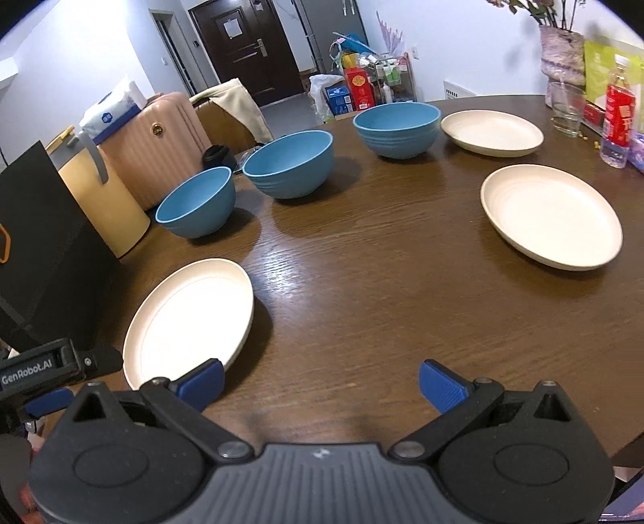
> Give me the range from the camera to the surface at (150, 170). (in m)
Roughly 0.567 m
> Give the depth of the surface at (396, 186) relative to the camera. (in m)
Roughly 0.417 m
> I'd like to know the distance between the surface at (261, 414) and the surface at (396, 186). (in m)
Roughly 0.353 m
